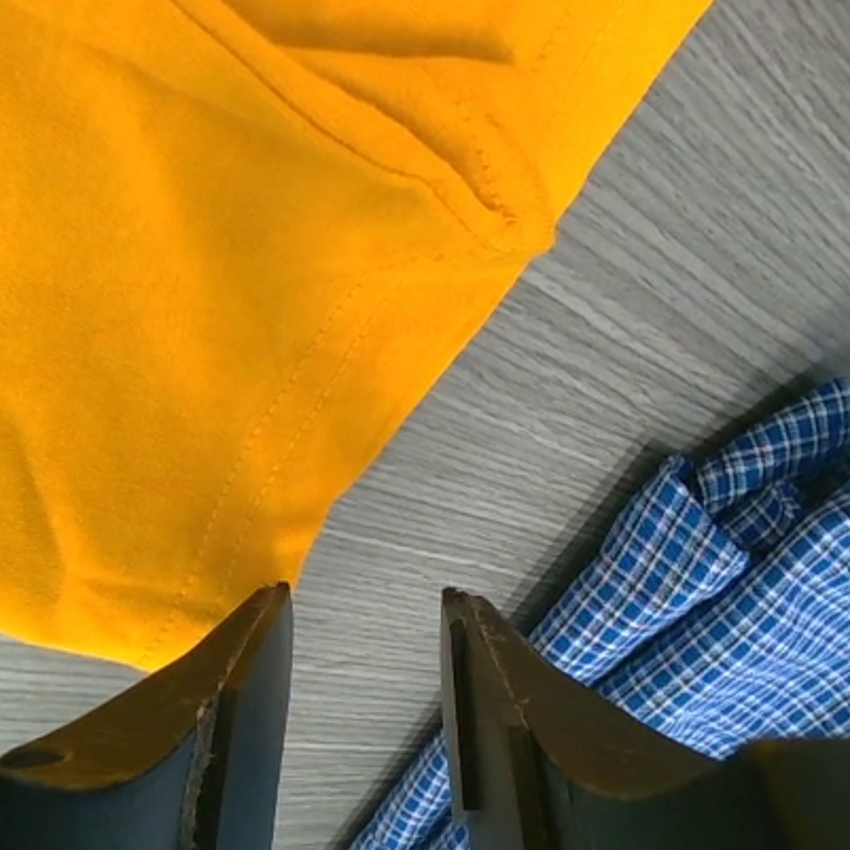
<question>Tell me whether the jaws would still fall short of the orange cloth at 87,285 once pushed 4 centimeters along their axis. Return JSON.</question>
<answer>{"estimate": false}</answer>
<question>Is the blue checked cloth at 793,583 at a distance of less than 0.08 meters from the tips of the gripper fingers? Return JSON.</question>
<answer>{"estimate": false}</answer>
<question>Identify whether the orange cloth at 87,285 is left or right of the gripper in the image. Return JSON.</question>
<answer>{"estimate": "left"}</answer>
